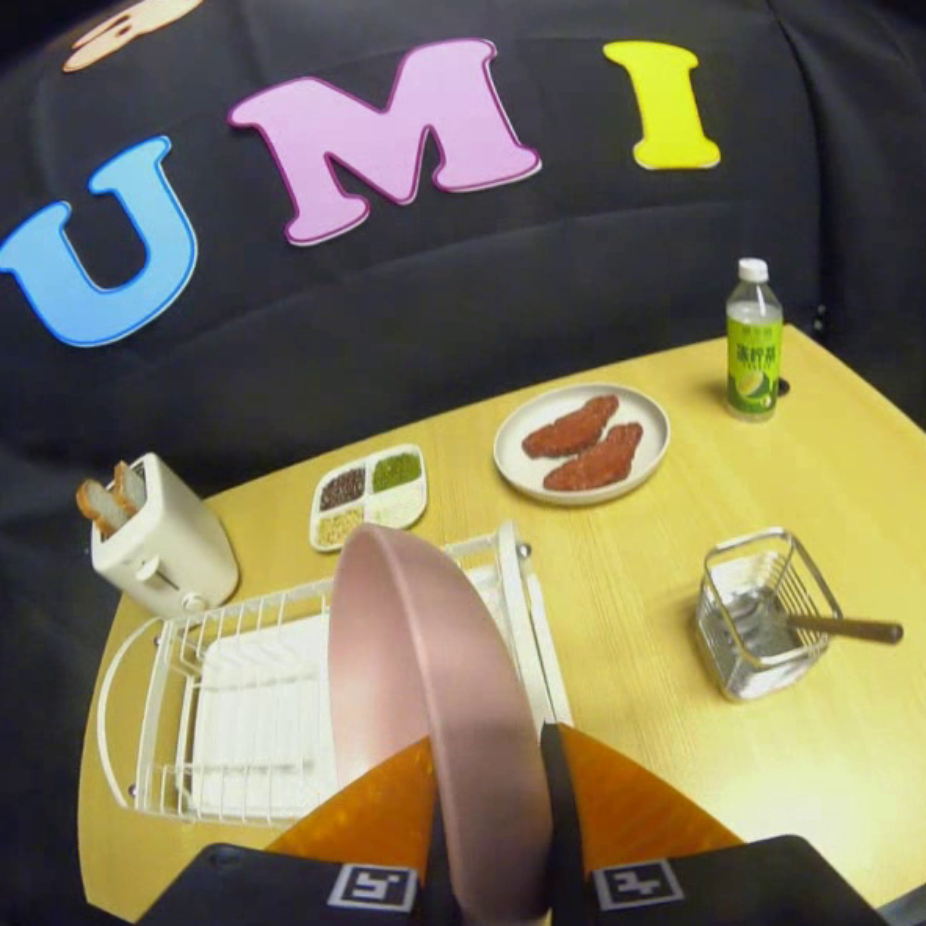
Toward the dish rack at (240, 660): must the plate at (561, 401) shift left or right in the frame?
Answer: Left.
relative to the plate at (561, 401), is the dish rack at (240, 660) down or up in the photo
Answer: Down.
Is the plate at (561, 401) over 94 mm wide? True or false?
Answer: True.
